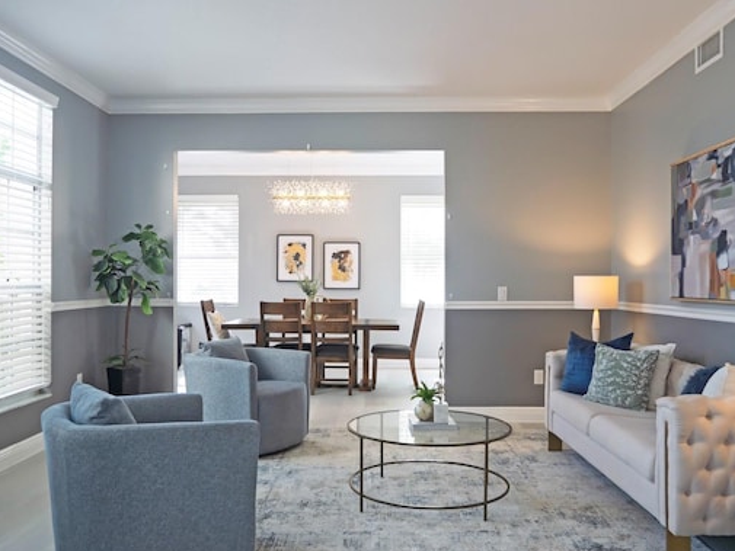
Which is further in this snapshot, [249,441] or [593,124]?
[593,124]

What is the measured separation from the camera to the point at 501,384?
18.0 ft

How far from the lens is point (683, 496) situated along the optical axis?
257cm

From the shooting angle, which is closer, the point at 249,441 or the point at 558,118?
the point at 249,441

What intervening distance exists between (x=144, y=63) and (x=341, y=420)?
10.6ft

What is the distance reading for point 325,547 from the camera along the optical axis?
9.23ft

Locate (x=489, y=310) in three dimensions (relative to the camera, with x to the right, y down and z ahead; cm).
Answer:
(107, 30, 552)

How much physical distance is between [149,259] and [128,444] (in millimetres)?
3229

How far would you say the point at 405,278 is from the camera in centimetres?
874

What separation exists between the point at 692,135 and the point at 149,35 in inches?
140

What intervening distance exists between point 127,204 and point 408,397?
130 inches

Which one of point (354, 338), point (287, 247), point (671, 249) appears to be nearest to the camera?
point (671, 249)

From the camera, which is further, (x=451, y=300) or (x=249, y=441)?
(x=451, y=300)

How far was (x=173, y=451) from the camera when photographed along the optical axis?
231 cm

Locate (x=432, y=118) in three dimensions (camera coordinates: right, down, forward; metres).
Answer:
(0.57, -1.38, 5.56)

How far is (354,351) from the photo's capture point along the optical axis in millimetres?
6745

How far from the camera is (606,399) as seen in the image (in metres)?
3.82

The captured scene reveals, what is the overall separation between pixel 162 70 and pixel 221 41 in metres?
0.85

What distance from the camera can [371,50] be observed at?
14.2 ft

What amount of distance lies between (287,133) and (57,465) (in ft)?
12.6

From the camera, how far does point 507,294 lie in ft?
18.1

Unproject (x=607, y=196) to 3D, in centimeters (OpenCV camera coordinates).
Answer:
(208, -68, 549)

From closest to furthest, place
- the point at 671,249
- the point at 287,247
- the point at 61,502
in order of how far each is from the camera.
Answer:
the point at 61,502
the point at 671,249
the point at 287,247
